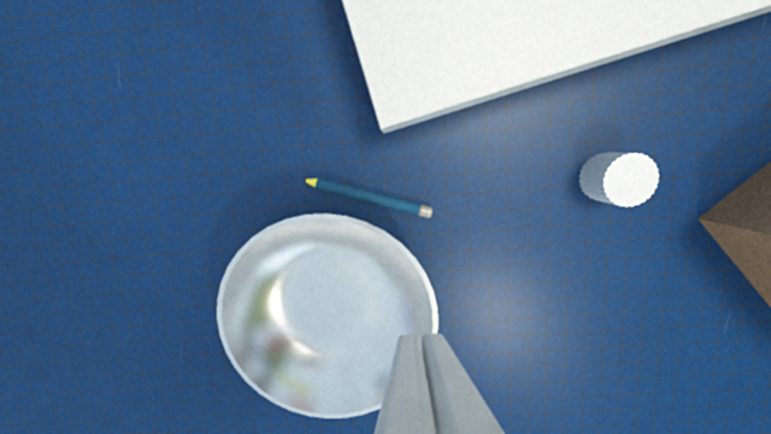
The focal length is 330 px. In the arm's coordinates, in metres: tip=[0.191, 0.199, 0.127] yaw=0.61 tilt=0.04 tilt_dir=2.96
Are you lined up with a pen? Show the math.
Pen: at (370, 197)
Where the gripper would land: (409, 261)
Gap right in the picture ≈ -0.023 m
Gap up in the picture ≈ 0.035 m
Picture right, in the arm's axes = (cos(yaw), sin(yaw)) = (cos(0.61), sin(0.61)) = (0.820, 0.573)
Picture up, in the arm's axes = (-sin(yaw), cos(yaw)) = (-0.573, 0.820)
Move = gap right × picture right + gap up × picture up = -0.023 × (0.820, 0.573) + 0.035 × (-0.573, 0.820) = (-0.039, 0.016) m
Target = tip + move = (0.191, 0.199) + (-0.039, 0.016) = (0.152, 0.215) m
Length of the move = √((-0.039)² + 0.016²) = 0.042 m
Lined up (within 0.02 m)? 0.042 ≥ 0.02, so no
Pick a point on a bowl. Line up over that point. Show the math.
Bowl: at (322, 312)
Where the gripper would land: (409, 261)
Gap right in the picture ≈ -0.060 m
Gap up in the picture ≈ -0.046 m
Picture right, in the arm's axes = (cos(yaw), sin(yaw)) = (cos(0.61), sin(0.61)) = (0.820, 0.573)
Picture up, in the arm's axes = (-sin(yaw), cos(yaw)) = (-0.573, 0.820)
Move = gap right × picture right + gap up × picture up = -0.060 × (0.820, 0.573) + (-0.046) × (-0.573, 0.820) = (-0.023, -0.072) m
Target = tip + move = (0.191, 0.199) + (-0.023, -0.072) = (0.168, 0.127) m
Length of the move = √((-0.023)² + (-0.072)²) = 0.076 m
Lined up already (within 0.02 m)? 0.076 ≥ 0.02, so no
